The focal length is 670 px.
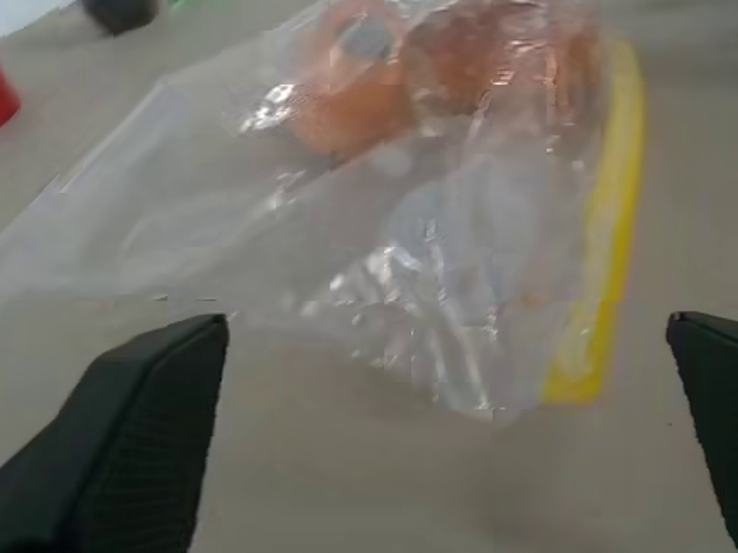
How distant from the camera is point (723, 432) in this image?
86 mm

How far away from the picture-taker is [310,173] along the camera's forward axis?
0.801 feet

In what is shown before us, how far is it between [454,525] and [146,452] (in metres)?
0.078

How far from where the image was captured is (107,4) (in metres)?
0.526

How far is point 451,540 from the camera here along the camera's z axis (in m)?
0.127

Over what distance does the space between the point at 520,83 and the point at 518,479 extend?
142 millimetres

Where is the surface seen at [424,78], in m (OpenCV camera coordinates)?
(0.020, -0.071, 0.238)

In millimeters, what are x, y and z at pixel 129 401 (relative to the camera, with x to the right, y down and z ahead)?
(-25, 13, 69)

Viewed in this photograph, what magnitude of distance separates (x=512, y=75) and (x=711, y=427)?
0.165 m

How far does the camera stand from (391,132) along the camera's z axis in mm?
238

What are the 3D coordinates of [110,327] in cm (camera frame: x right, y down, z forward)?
(-8.2, 1.6, 21.4)

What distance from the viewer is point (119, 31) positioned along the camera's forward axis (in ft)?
1.782

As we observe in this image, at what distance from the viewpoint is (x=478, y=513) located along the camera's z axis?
130 millimetres

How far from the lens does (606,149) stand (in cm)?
20.0

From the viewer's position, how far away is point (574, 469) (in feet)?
0.428
